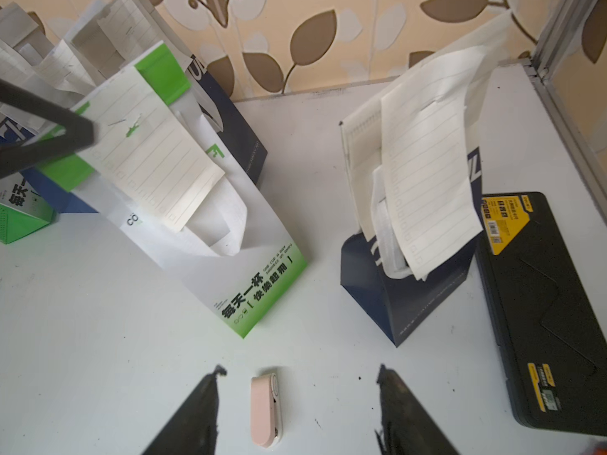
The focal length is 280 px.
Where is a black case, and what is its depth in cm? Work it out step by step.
Pixel: (546, 327)
Edge pixels: (497, 343), (589, 304)
Size in pixels = √((589 - 497)² + (343 - 304)²) = 100 px
Actual size ≈ 10.0 cm
Distance from the camera = focal length × actual size / size in pixels = 280 × 10.0 / 100 = 28.0 cm
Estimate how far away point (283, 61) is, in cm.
59.4
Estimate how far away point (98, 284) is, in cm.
47.4
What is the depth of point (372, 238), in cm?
20.3
